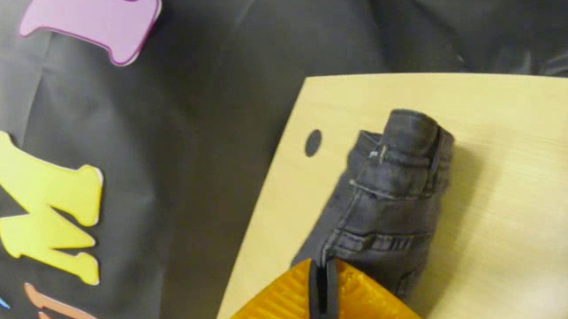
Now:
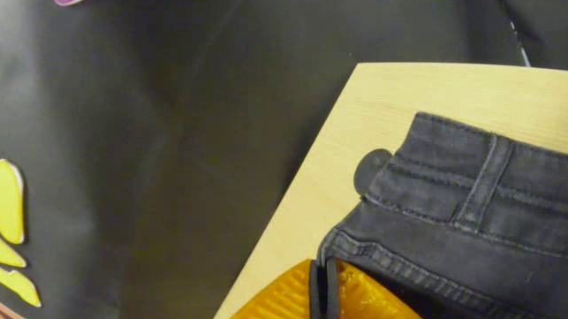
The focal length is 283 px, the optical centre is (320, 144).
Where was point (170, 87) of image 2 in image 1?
[194, 107]
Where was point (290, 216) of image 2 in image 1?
[274, 177]
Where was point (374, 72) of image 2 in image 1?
[314, 83]
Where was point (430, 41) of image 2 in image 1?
[353, 54]
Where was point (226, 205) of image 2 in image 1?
[235, 174]
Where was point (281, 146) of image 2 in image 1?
[263, 134]
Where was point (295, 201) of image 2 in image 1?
[276, 168]
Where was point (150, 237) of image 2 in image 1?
[190, 199]
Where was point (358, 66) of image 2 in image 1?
[307, 79]
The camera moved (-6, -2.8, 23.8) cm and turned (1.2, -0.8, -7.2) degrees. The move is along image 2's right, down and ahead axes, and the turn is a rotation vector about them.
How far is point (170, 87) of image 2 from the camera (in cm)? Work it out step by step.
In image 1: (194, 107)
Lens distortion: too large to triangulate
Depth ≈ 27.9 cm
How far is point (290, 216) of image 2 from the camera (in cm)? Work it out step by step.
In image 1: (274, 177)
Lens distortion: too large to triangulate
Depth ≈ 37.1 cm
